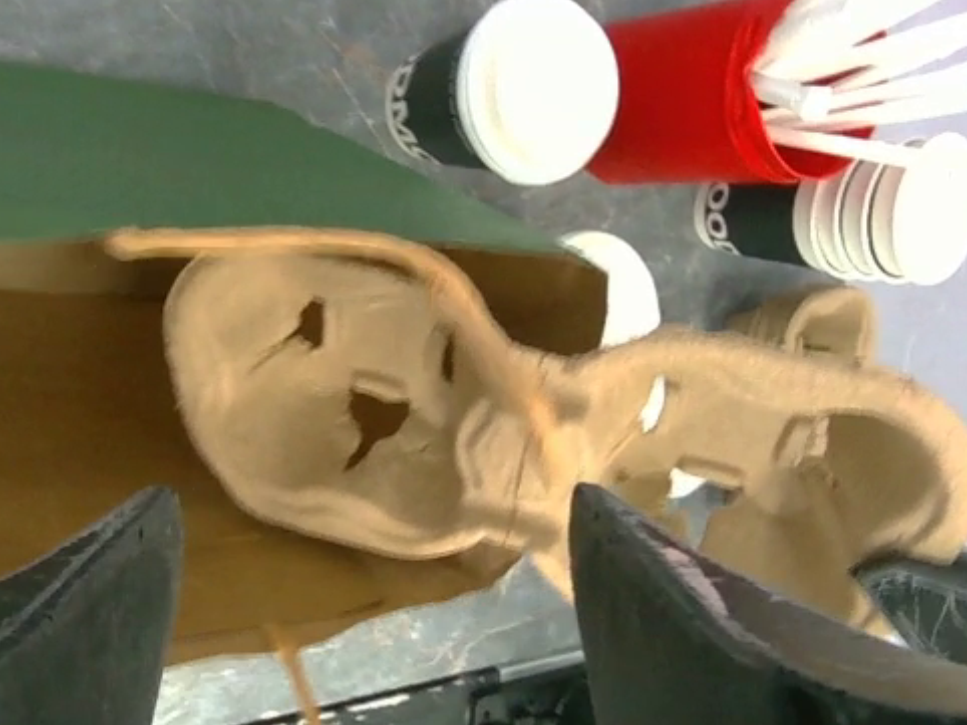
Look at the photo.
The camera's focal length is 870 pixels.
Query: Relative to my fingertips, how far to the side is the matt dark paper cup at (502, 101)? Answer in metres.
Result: 0.060 right
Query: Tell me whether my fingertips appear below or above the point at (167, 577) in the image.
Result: Above.
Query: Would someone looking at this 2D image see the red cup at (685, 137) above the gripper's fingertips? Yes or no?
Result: Yes.
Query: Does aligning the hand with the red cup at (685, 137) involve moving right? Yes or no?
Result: Yes.
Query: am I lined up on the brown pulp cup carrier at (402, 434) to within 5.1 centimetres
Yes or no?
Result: No.
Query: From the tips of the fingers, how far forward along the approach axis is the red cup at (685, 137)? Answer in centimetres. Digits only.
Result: 34.2
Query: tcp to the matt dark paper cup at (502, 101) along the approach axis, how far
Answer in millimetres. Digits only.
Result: 284
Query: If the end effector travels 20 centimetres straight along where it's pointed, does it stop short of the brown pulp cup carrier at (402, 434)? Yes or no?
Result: No.
